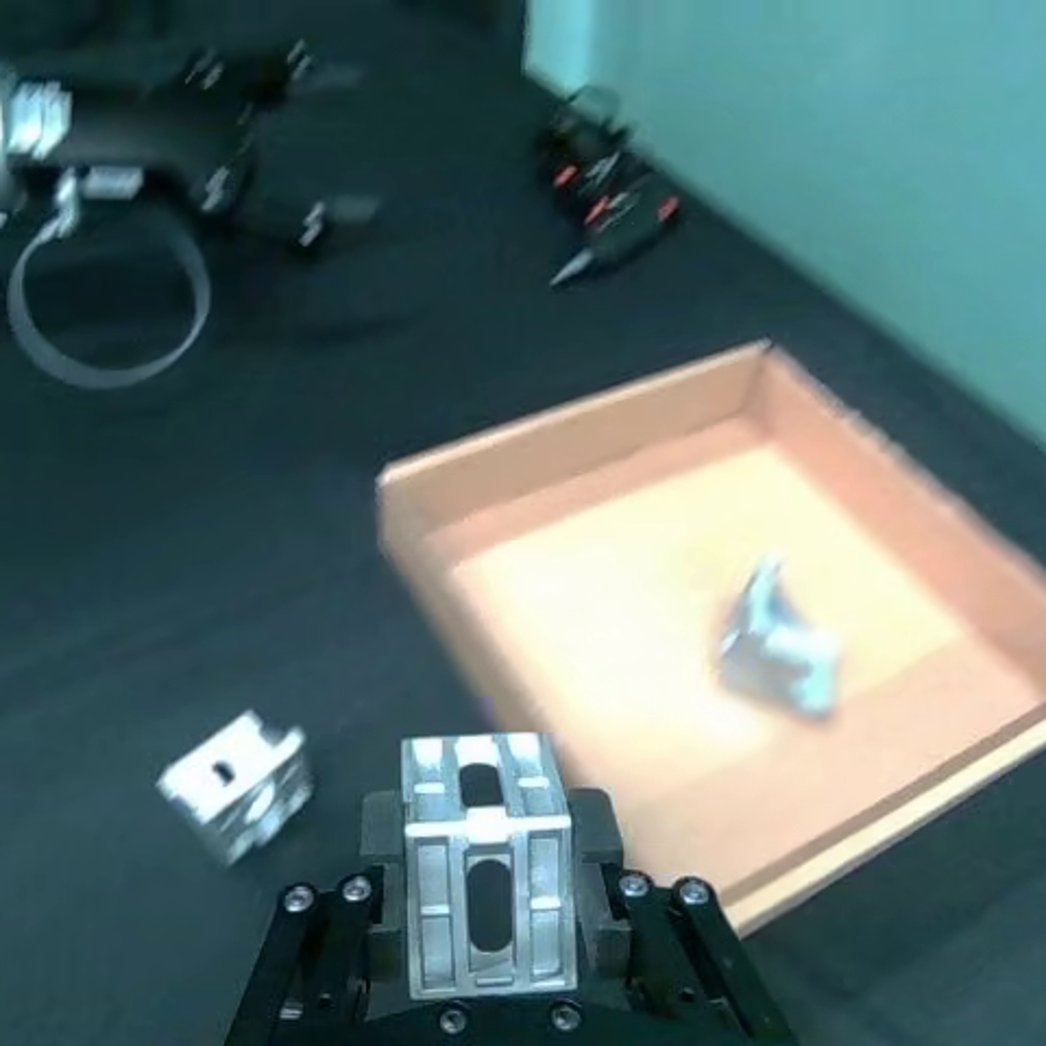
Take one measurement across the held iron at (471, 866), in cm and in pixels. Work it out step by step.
Actual size ≈ 2.9 cm
Edges: (406, 869), (571, 862)
Size in the image = √((571 - 406)² + (869 - 862)²) = 165 px
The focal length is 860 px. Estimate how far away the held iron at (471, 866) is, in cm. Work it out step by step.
Depth = focal length × actual size / size in the image = 860 × 2.9 / 165 = 15.1 cm
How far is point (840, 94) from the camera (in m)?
0.753
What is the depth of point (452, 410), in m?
0.425
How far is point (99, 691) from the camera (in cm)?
31.6
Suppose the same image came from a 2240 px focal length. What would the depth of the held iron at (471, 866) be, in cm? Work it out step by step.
Depth = focal length × actual size / size in the image = 2240 × 2.9 / 165 = 39.4 cm
